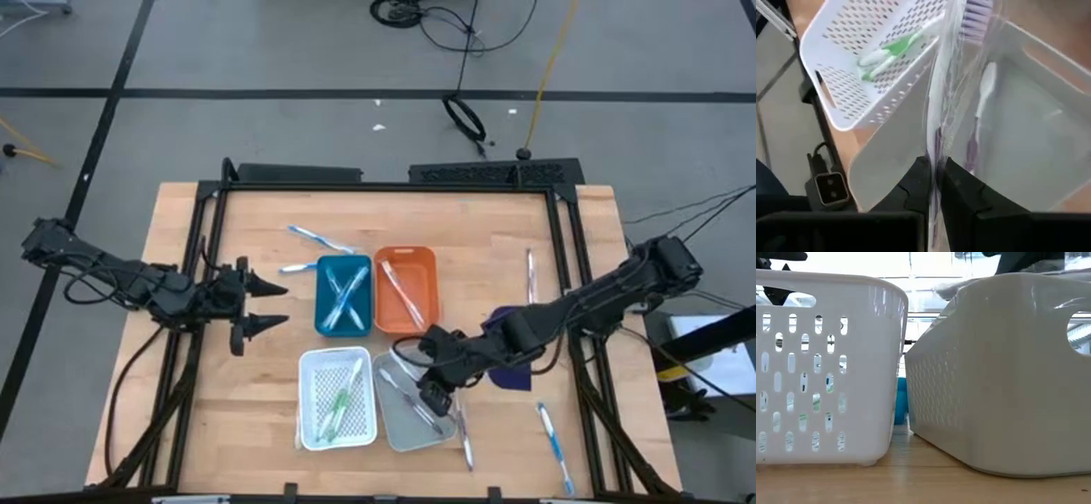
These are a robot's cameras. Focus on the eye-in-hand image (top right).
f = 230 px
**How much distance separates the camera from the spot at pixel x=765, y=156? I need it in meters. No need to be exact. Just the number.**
1.82

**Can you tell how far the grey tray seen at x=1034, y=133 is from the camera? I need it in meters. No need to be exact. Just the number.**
0.22

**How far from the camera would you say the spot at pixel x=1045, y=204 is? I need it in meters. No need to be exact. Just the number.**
0.21

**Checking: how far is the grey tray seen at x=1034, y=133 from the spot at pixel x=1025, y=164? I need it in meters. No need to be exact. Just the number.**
0.03

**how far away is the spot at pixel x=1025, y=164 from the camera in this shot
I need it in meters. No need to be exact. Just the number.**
0.22

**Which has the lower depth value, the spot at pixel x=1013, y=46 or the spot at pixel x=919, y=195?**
spot at pixel x=919, y=195

